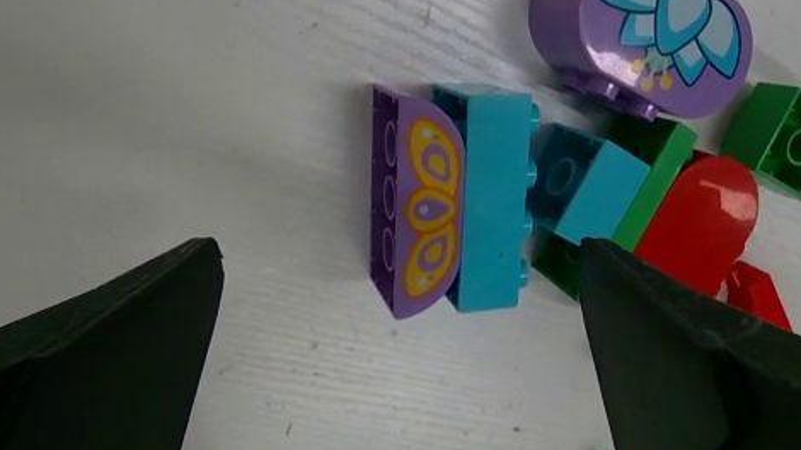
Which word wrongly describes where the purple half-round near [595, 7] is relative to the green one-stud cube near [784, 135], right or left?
right
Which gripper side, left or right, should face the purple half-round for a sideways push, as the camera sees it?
right
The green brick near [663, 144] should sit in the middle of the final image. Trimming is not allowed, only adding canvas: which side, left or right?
right
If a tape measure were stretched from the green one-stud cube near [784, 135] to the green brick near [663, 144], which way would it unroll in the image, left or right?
left
